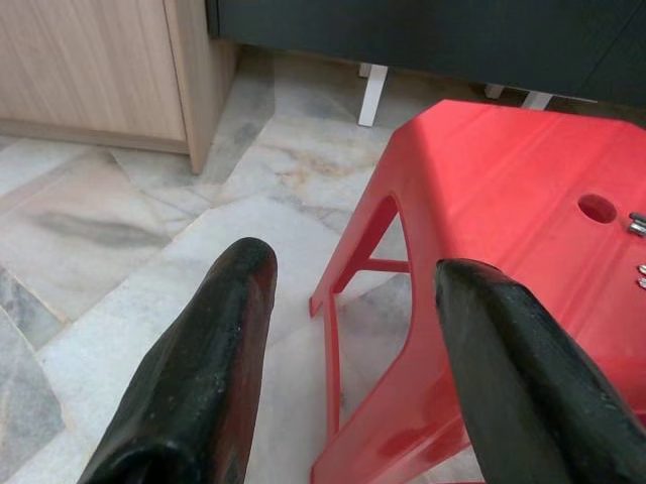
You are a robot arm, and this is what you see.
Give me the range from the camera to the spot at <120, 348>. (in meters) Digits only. 0.647
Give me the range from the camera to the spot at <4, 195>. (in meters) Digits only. 0.790
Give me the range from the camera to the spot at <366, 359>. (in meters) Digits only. 0.693
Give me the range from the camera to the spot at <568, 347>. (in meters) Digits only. 0.065
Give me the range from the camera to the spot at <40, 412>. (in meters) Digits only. 0.580
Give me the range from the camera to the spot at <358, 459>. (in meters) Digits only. 0.412
